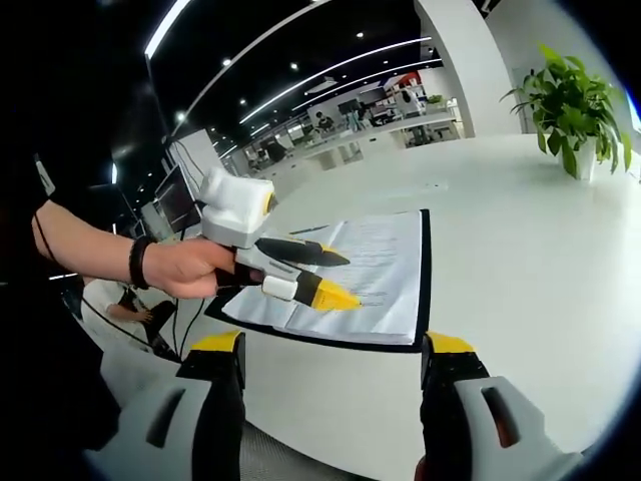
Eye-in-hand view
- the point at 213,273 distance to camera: 21.4 centimeters
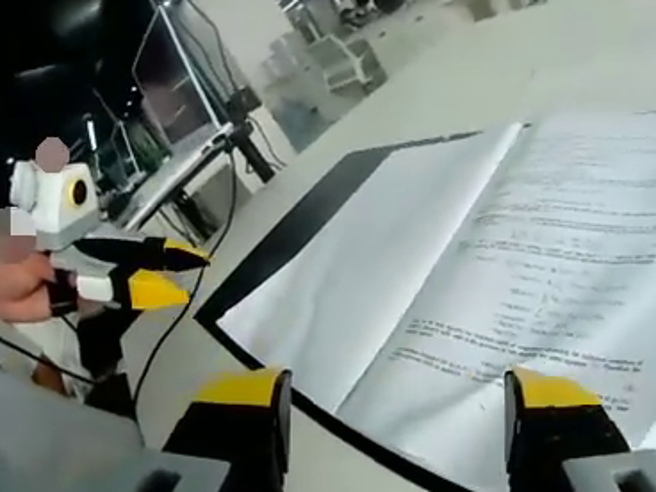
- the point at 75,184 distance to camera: 27.3 centimeters
